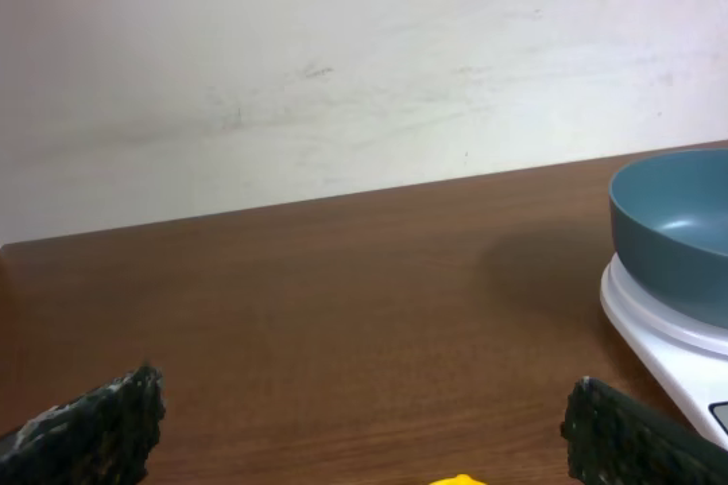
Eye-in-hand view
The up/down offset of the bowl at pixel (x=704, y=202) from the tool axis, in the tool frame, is 52 millimeters down.
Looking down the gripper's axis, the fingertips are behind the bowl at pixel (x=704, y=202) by 258 millimeters.
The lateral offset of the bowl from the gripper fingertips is 268 millimeters to the right.
